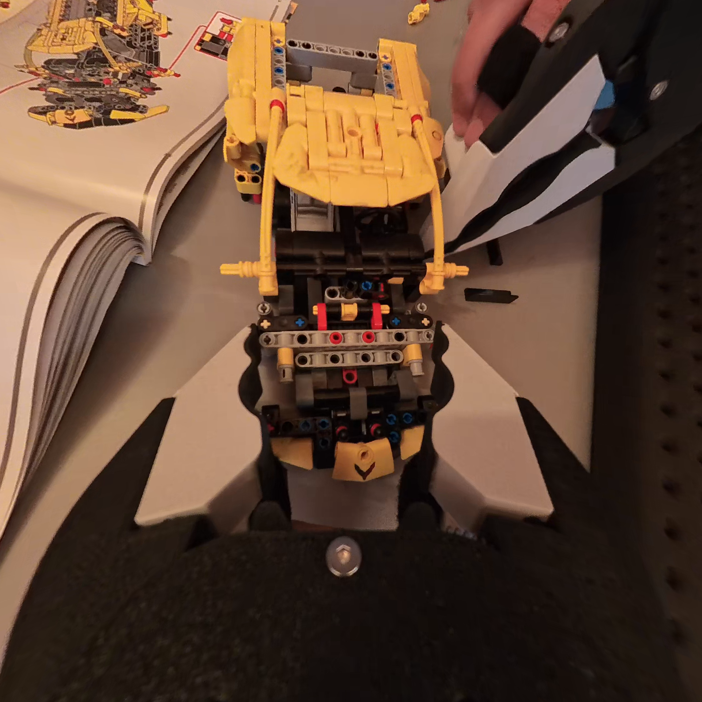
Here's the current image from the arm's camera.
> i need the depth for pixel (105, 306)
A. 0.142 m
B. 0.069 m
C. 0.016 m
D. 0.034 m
A. 0.142 m
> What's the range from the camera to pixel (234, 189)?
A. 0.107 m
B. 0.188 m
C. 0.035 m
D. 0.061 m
B. 0.188 m
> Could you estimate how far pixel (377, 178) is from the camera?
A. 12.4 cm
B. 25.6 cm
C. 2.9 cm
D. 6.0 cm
A. 12.4 cm
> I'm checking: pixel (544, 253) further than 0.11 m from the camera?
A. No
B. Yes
B. Yes
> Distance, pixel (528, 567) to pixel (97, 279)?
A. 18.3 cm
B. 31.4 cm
A. 18.3 cm
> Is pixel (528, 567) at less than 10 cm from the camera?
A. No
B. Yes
B. Yes
